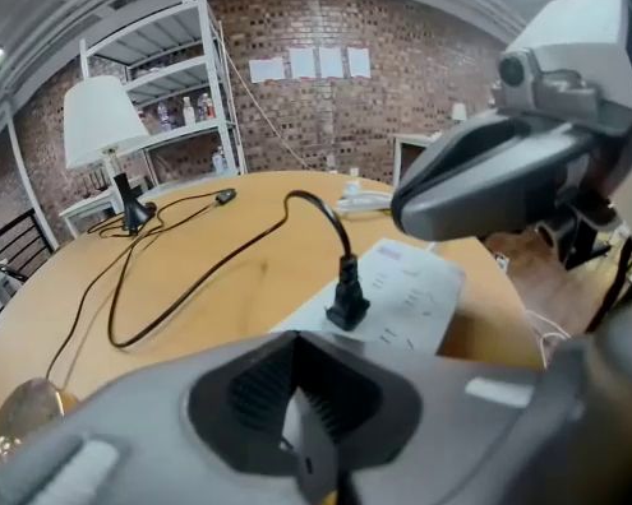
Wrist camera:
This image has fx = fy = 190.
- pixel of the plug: (347, 297)
